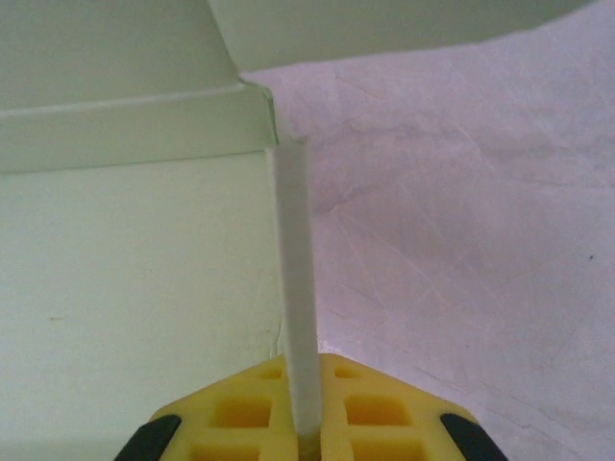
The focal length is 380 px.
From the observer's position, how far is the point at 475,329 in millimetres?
166

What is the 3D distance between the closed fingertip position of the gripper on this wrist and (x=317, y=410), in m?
0.031

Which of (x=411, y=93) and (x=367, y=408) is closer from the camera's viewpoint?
(x=367, y=408)

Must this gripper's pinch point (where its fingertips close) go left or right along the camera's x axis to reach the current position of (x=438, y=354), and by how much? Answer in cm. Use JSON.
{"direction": "right", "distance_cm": 6.2}

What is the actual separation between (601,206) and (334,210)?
0.360 feet

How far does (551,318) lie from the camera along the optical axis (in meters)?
0.152

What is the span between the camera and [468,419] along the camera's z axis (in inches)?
2.44

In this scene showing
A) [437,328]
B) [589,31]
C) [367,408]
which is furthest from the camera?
[437,328]

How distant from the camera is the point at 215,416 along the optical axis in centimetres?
6.7

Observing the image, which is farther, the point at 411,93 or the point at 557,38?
the point at 411,93

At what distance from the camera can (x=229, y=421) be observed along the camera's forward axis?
73 mm

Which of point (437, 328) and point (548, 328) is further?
point (437, 328)

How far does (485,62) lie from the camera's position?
0.508ft

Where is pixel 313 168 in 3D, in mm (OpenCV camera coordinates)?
(6, -33, 197)

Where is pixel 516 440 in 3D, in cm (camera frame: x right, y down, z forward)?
(9.2, 9.0, 16.2)

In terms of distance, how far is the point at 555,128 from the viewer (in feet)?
0.476

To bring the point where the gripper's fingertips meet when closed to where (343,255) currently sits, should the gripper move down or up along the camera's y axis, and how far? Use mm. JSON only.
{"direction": "up", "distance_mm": 23}

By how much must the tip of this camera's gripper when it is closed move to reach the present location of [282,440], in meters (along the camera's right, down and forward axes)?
(-0.005, -0.003, -0.035)

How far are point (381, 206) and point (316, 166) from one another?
40mm

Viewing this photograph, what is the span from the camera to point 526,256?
0.154 m

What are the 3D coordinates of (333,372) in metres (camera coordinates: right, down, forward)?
(0.007, 0.030, 0.080)

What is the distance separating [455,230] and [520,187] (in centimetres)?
3.1

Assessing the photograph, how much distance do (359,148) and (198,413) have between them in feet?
0.483

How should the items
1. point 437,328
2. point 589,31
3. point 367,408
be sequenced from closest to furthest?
point 367,408 < point 589,31 < point 437,328

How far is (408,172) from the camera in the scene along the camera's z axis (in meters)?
0.174

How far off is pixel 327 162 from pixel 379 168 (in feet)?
0.091
